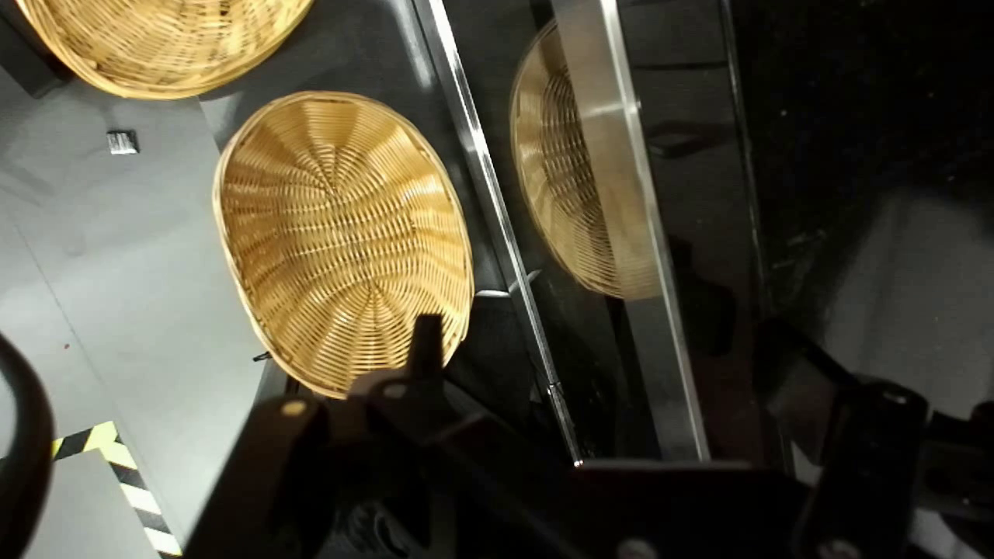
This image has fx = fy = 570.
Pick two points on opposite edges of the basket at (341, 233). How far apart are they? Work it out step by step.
Real span ≈ 16.2 cm
Edges: (233, 274), (457, 199)
Span in pixels = √((457 - 233)² + (274 - 199)²) = 236 px
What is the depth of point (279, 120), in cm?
37.0
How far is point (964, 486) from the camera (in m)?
0.11
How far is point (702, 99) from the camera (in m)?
0.14
